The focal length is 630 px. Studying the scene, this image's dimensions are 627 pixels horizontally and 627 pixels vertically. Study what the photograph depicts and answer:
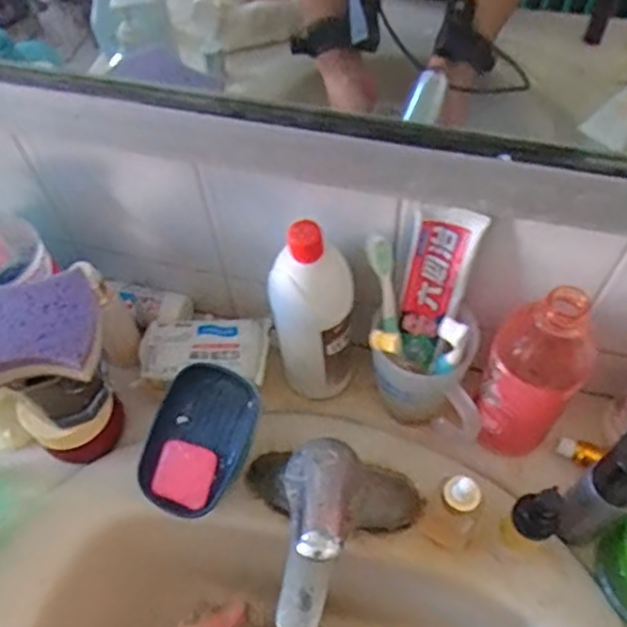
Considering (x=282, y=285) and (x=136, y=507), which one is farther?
(x=136, y=507)

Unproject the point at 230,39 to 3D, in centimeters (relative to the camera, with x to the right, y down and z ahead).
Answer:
(-10.3, -34.0, 78.0)

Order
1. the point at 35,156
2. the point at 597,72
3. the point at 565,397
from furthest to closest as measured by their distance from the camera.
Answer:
the point at 597,72 > the point at 35,156 > the point at 565,397

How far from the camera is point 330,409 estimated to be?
57.0 centimetres

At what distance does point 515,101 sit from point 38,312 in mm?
541

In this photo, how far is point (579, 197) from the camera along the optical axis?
1.149 feet

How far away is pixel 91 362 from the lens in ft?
1.379

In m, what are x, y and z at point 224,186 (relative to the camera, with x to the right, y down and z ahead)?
(-0.064, -0.092, 0.456)

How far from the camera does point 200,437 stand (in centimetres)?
49.9

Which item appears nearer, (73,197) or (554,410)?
(554,410)

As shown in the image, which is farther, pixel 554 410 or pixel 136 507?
pixel 136 507

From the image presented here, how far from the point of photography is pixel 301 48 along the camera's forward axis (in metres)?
0.694

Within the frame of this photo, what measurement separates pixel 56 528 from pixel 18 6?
1951 millimetres

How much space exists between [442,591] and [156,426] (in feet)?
0.843

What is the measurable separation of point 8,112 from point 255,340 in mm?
255

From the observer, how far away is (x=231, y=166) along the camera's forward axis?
1.401 ft

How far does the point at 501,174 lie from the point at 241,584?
0.379m

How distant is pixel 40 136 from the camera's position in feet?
1.426

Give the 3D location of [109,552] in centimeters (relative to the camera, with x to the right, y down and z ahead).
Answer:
(-16.4, 19.2, 50.6)

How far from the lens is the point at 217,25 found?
79.4 centimetres

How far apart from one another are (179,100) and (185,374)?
22.1 centimetres

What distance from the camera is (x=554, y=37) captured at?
0.747 metres

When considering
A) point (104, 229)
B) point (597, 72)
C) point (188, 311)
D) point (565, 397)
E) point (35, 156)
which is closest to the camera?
point (565, 397)
